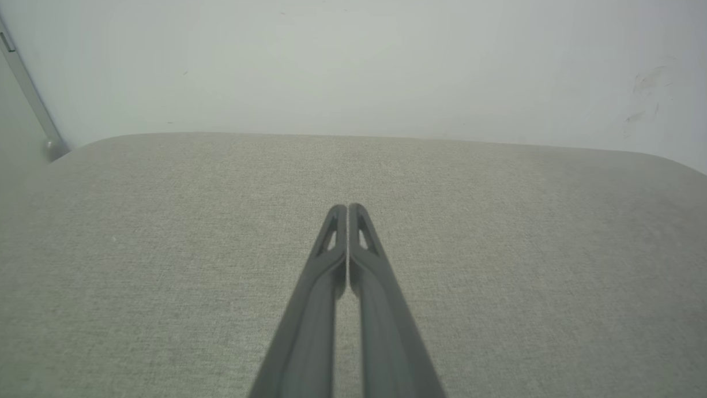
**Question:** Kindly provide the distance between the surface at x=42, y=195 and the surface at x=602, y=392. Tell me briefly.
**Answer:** Measured in 3D, the distance from the surface at x=42, y=195 to the surface at x=602, y=392 is 53.7 cm.

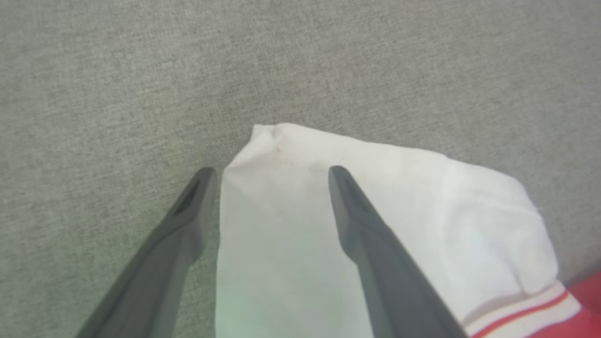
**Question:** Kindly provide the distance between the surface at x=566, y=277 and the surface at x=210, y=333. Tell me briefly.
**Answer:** Measured in 3D, the distance from the surface at x=566, y=277 to the surface at x=210, y=333 is 18.2 cm.

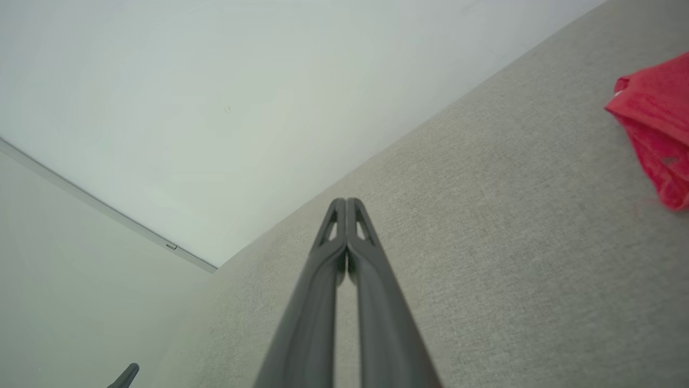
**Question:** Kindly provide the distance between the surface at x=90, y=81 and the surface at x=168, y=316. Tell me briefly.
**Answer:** Measured in 3D, the distance from the surface at x=90, y=81 to the surface at x=168, y=316 is 80.6 cm.

